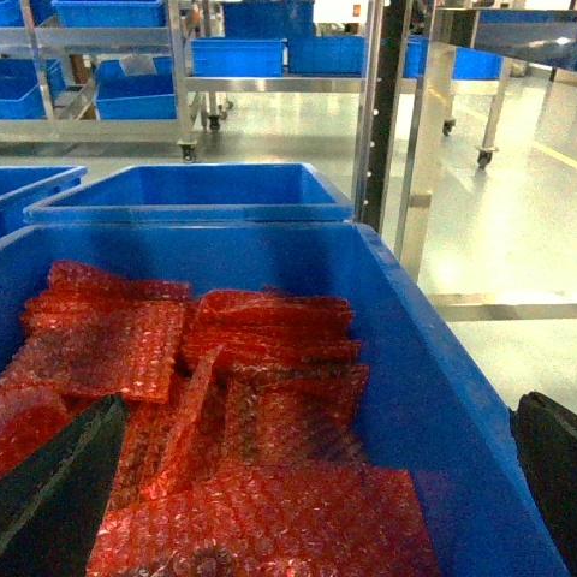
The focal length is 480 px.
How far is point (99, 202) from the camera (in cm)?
68.0
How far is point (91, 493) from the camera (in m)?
0.083
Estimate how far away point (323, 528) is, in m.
0.214
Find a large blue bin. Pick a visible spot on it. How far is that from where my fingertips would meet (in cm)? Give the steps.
Where the fingertips would meet: at (315, 405), depth ≈ 10.1 cm
Large blue bin: at (170, 192), depth ≈ 93.4 cm
Forward = object depth - fingertip depth = 93.4 - 10.1 = 83.3 cm
Right of the fingertips ≈ -20.9 cm
Down from the fingertips ≈ -22.4 cm
Distance = √(forward² + right² + down²) = √(83.3² + (-20.9)² + (-22.4)²) = 88.8 cm
